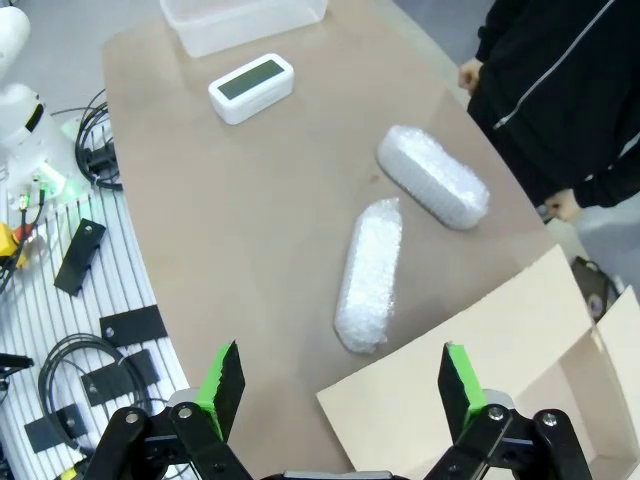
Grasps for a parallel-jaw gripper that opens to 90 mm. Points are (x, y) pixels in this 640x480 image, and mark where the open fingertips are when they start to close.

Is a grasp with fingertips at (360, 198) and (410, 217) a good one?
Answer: No

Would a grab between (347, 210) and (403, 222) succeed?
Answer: No

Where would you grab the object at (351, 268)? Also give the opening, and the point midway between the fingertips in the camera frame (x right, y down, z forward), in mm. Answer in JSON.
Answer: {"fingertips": [[338, 265], [397, 276]], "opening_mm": 74, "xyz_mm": [58, 28, 434]}

